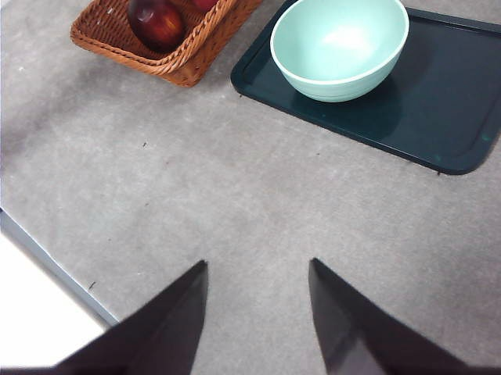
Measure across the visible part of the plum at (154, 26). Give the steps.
Physical size ≈ 6.2 cm
Edge pixels: (131, 26), (185, 26)
Size in the image = 185 - 131 = 54 px
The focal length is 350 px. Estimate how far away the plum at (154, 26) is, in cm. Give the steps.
Depth = focal length * physical size / size in the image = 350 * 6.2 / 54 = 40.2 cm
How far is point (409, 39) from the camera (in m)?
0.363
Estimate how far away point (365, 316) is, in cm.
8.3
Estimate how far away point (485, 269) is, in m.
0.257
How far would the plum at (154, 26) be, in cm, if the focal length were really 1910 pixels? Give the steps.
Depth = focal length * physical size / size in the image = 1910 * 6.2 / 54 = 219.3 cm
